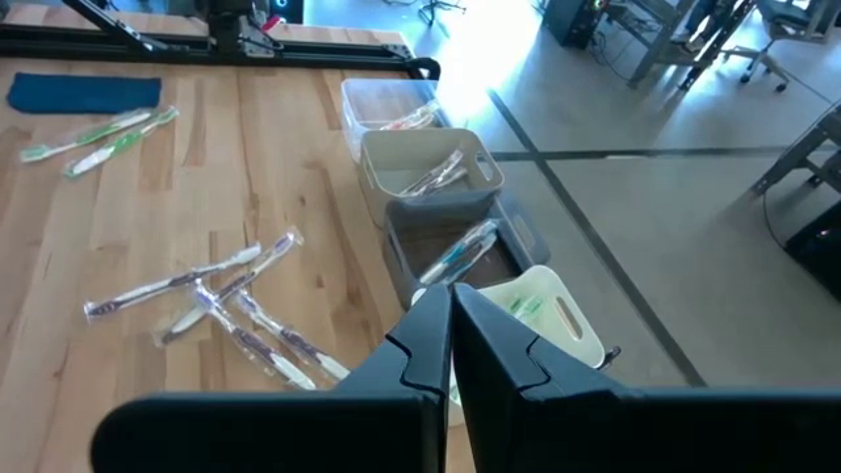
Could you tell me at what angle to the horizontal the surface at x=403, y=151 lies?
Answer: 79 degrees.
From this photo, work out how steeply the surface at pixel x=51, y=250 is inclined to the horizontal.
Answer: 0 degrees.
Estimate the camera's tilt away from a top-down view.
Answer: 42 degrees.
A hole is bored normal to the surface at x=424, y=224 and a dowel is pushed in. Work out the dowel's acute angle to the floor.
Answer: 1 degree.
